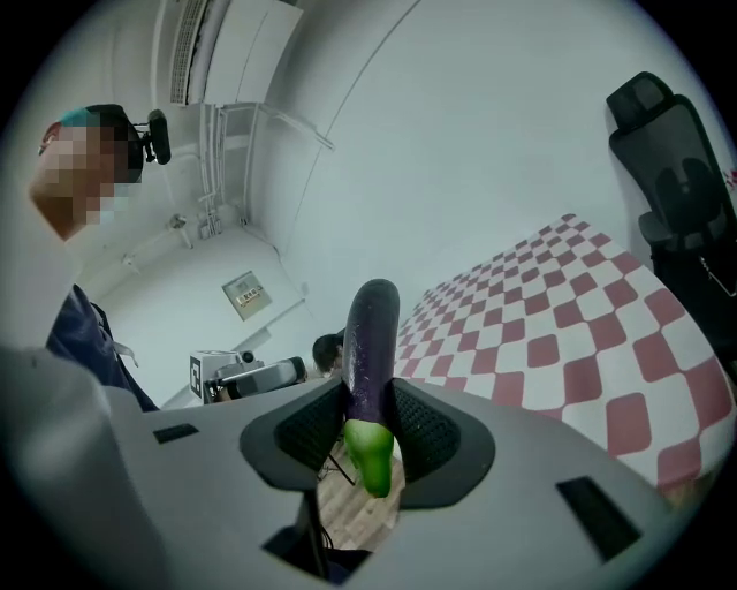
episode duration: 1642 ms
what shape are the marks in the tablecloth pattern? rounded squares
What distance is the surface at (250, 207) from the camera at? Roughly 2084 mm.
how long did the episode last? The episode lasted 1642 ms.
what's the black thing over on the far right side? an office chair with a headrest
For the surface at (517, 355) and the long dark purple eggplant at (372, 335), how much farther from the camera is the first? About 191 mm further away.
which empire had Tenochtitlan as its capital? the Aztec Empire
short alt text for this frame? Gripper view in a white room
